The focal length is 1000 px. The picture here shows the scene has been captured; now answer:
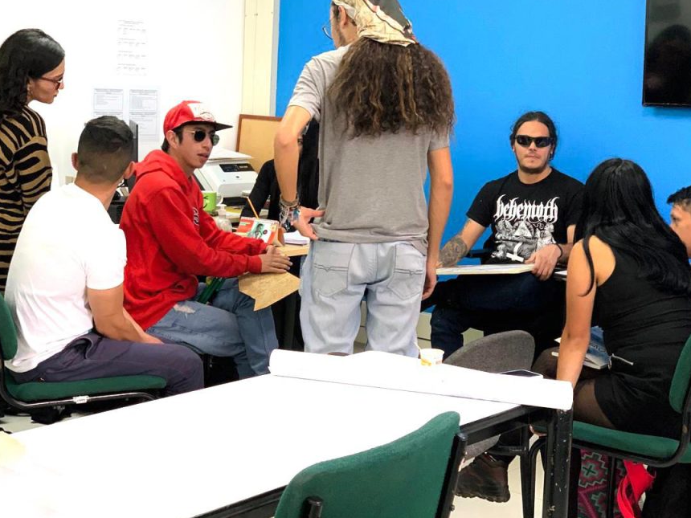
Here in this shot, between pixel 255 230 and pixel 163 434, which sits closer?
pixel 163 434

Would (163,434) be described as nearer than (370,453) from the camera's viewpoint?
No

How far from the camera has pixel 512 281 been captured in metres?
4.09

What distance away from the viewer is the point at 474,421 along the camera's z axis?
201 centimetres

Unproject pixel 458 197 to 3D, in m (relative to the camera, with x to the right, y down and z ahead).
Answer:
(0.60, -0.32, 5.27)

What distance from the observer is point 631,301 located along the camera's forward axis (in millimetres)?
2933

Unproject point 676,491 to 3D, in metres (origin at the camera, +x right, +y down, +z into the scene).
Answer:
(1.00, 0.70, 3.03)

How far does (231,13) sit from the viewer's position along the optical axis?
6.02 meters

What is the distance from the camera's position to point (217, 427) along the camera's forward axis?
1.93 metres

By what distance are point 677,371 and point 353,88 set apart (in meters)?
1.17

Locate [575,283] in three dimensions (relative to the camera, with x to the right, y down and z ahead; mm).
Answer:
(677, 73, 2940)

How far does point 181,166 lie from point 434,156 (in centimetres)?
113

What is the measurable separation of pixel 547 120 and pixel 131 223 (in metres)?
1.91

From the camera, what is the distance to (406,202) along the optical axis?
114 inches

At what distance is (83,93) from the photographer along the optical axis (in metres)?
5.25

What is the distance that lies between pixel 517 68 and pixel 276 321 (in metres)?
1.78

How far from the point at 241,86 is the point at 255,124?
33 centimetres

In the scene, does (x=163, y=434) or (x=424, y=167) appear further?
(x=424, y=167)

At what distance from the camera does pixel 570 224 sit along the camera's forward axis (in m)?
4.28

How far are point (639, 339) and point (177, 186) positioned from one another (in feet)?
5.34

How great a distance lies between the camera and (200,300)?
392cm

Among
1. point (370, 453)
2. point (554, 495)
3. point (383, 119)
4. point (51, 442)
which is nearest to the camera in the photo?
point (370, 453)

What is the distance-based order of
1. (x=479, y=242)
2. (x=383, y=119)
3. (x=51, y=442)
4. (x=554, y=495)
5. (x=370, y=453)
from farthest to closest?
(x=479, y=242), (x=383, y=119), (x=554, y=495), (x=51, y=442), (x=370, y=453)
